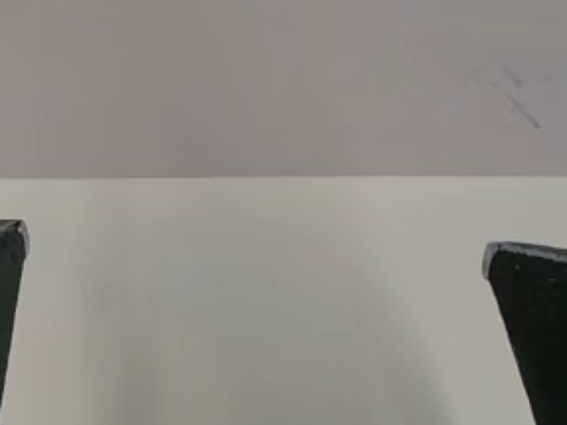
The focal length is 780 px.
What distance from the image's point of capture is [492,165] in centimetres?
32.2

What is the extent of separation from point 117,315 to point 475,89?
0.21 meters

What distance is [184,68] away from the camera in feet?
1.01

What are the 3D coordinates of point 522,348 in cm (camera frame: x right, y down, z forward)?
(2.9, 1.7, 9.8)

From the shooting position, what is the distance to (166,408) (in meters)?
0.20

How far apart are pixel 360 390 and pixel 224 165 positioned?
0.10m

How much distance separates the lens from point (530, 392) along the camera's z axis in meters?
0.10

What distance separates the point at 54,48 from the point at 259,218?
107 millimetres

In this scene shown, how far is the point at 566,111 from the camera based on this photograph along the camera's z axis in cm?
36.4

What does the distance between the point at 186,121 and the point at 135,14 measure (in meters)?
0.06

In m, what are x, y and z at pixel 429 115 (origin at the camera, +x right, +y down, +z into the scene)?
(0.060, -0.040, 0.333)

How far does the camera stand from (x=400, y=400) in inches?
8.94

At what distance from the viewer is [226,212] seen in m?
0.26

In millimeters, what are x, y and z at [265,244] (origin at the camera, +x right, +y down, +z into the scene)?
(-6, 10, 257)

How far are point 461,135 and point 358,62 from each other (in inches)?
2.15

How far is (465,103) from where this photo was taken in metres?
0.35

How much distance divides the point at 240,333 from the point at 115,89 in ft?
0.37

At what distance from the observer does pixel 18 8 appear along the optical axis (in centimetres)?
30.3
